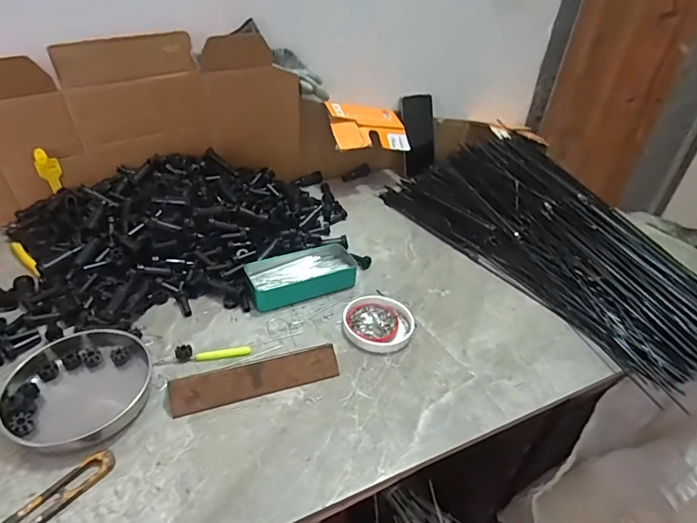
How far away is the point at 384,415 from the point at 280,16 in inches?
36.44

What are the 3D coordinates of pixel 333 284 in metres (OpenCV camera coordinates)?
(-0.023, 0.033, 0.638)

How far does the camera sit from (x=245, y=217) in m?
0.70

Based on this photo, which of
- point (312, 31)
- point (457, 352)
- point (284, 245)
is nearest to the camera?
point (457, 352)

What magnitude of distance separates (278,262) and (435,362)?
0.860ft

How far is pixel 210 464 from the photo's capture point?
408 mm

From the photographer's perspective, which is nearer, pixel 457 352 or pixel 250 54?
pixel 457 352

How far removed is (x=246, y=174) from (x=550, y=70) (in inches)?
32.37

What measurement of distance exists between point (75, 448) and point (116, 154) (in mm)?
511

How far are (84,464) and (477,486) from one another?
0.83m

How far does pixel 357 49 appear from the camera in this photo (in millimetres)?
948

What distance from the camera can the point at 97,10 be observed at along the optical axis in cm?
96.4

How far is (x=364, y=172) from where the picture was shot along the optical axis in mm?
1004

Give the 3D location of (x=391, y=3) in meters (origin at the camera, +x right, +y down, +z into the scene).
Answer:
(0.090, -0.542, 0.927)

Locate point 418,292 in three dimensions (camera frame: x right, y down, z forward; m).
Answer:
(0.102, 0.045, 0.646)

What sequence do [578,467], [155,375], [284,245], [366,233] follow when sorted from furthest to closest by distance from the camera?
1. [578,467]
2. [366,233]
3. [284,245]
4. [155,375]

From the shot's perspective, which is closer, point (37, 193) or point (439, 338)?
point (439, 338)

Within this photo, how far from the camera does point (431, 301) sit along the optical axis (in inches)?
24.96

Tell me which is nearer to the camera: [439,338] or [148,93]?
[439,338]

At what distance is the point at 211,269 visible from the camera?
61.2 centimetres

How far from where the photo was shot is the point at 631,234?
28.71 inches

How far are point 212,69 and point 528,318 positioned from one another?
622 millimetres

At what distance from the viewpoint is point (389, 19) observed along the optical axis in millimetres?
938
